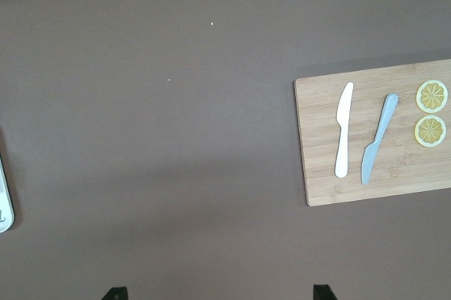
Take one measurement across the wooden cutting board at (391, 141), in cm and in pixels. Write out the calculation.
True span: about 23.6 cm
Endpoints: (382, 68), (399, 194)
Span in the image = sqrt((399 - 382)^2 + (194 - 68)^2) = 127 px
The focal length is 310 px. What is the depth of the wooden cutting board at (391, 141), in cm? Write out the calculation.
Distance from the camera = focal length * true span / span in the image = 310 * 23.6 / 127 = 57.6 cm
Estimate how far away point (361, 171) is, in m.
0.58
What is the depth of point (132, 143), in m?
0.59
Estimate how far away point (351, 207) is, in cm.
60.7
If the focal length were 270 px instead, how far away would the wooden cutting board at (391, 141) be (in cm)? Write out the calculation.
Distance from the camera = focal length * true span / span in the image = 270 * 23.6 / 127 = 50.2 cm
